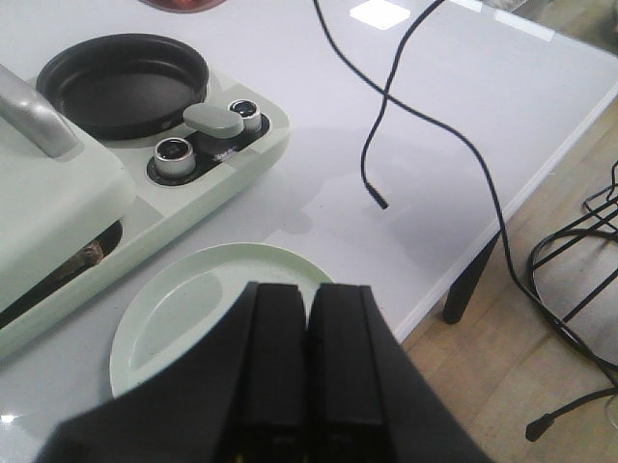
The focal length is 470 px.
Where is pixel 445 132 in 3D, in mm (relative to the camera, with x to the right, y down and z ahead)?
(165, -94, 577)

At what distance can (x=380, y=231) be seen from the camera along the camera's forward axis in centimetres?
46.8

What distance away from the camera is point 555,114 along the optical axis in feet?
2.019

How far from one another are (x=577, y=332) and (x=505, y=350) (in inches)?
9.11

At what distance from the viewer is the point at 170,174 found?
1.348ft

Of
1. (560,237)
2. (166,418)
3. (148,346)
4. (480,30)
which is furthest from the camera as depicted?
(560,237)

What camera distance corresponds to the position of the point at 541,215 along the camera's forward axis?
1620mm

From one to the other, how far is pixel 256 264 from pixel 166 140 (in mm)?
135

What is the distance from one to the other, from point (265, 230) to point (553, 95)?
45.0 centimetres

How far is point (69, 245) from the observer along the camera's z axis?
1.062ft

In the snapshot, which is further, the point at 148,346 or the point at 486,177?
the point at 486,177

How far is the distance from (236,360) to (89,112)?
0.463 metres

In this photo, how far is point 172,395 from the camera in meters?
0.071

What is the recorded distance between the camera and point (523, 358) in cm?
127.4

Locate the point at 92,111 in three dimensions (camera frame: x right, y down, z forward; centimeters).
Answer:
(-21.8, -9.9, 47.8)

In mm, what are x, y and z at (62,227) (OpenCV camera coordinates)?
(-164, 11, 315)

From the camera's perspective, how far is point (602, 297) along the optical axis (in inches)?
55.68

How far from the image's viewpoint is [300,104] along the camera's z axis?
59.9 cm

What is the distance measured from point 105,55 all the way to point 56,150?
0.233m

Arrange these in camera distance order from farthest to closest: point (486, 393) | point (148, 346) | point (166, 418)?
point (486, 393)
point (148, 346)
point (166, 418)

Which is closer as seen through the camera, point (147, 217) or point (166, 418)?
point (166, 418)

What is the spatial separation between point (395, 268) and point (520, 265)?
1188 mm

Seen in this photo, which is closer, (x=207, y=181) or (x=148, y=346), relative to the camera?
(x=148, y=346)
